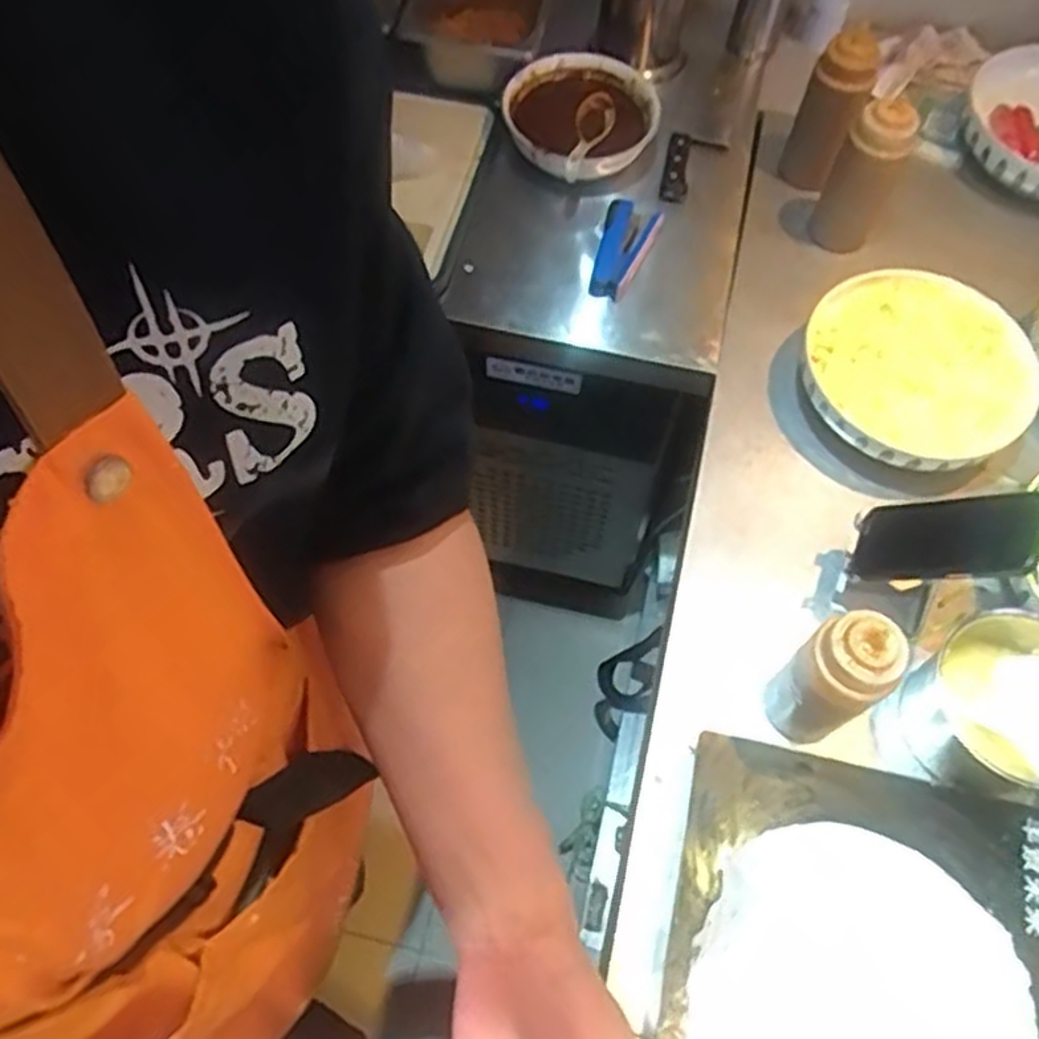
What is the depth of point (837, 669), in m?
0.666
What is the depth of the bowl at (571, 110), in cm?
104.0
